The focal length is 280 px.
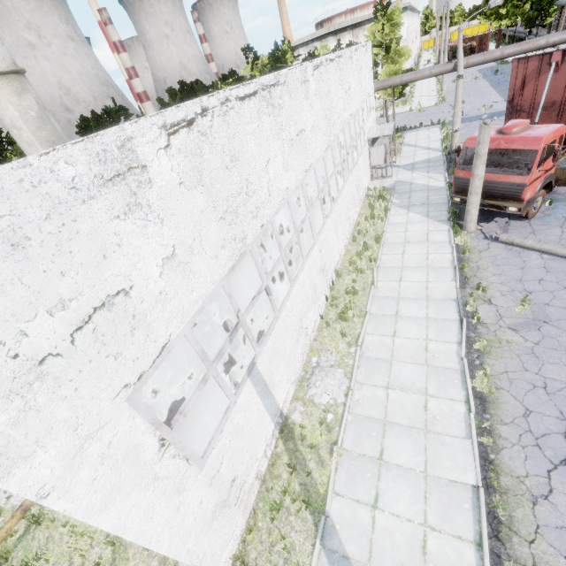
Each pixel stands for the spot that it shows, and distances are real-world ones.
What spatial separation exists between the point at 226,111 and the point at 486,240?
40.0 feet

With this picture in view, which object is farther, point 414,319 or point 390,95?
point 390,95

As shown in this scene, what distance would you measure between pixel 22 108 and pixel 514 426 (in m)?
28.2

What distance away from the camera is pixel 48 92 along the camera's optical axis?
7769cm

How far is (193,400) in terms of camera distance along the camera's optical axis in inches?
200

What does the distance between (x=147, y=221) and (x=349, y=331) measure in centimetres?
821

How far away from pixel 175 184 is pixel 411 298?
31.1 feet

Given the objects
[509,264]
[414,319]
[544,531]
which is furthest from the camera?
[509,264]

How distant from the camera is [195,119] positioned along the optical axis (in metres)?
4.88

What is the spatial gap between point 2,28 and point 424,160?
360 ft

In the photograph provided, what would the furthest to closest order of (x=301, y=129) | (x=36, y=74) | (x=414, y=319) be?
(x=36, y=74) → (x=414, y=319) → (x=301, y=129)

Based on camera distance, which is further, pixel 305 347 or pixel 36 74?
pixel 36 74

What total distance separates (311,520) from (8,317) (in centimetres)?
714

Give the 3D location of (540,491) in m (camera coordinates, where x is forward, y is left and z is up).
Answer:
(5.86, -5.34, -4.32)

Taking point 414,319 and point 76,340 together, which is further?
point 414,319

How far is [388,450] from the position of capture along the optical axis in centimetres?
715

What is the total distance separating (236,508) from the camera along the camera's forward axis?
6375 mm

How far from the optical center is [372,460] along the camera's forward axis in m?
7.08

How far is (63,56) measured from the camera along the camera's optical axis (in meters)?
76.4

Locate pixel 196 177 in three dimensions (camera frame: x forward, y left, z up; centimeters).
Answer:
(495, 151, 185)

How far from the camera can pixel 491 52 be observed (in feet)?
60.2

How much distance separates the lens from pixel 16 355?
2805 millimetres

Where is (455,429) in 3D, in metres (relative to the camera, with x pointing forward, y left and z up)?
(7.12, -4.35, -3.68)
